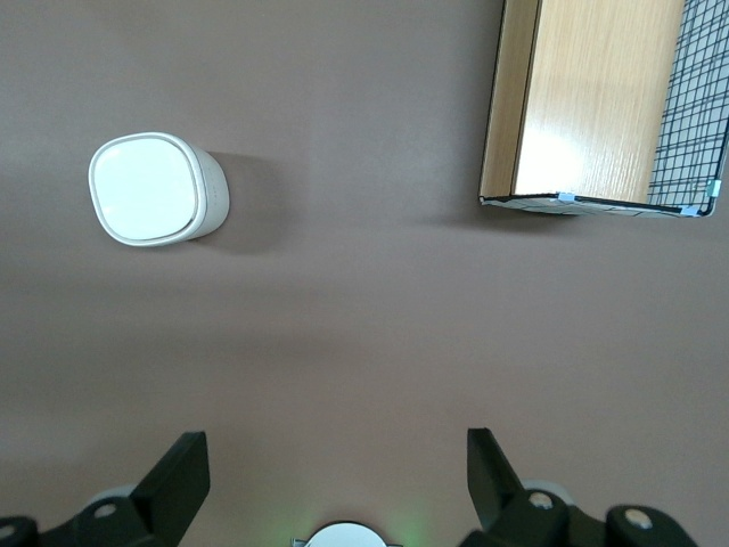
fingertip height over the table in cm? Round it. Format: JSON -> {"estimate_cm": 51}
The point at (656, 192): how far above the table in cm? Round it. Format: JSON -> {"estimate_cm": 15}
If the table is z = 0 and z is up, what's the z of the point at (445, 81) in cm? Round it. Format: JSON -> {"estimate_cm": 0}
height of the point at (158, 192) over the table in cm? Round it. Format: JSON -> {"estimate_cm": 13}
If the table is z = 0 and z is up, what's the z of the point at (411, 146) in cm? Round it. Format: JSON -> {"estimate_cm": 0}
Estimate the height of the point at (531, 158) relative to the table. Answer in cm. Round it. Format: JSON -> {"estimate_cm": 15}
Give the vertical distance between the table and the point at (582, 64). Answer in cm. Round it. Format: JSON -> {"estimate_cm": 14}
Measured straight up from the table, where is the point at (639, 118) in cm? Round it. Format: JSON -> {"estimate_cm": 14}
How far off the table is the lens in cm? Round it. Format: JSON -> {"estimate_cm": 66}
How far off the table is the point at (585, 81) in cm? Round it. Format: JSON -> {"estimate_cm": 14}
